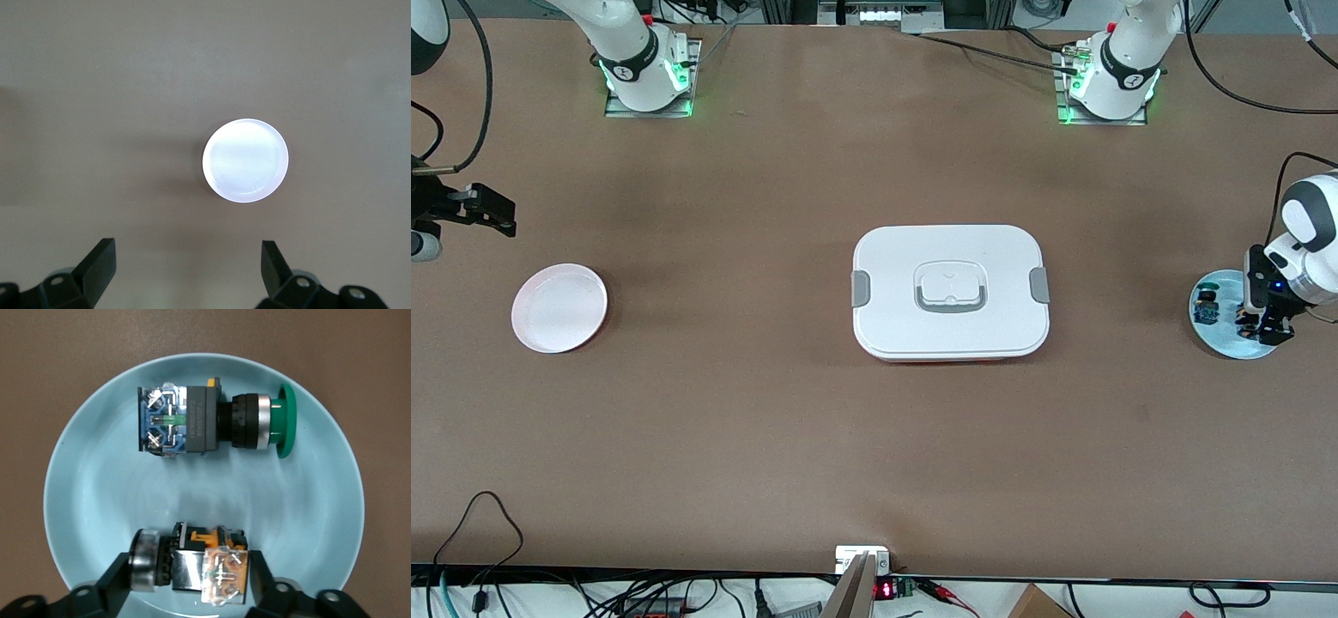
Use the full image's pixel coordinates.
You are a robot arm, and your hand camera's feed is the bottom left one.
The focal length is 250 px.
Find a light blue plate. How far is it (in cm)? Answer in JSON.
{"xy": [97, 501], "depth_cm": 16.3}
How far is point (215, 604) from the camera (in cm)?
13.8
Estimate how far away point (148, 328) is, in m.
0.15
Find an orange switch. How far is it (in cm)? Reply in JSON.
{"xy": [204, 537], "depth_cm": 14.6}
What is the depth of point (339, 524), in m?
0.15
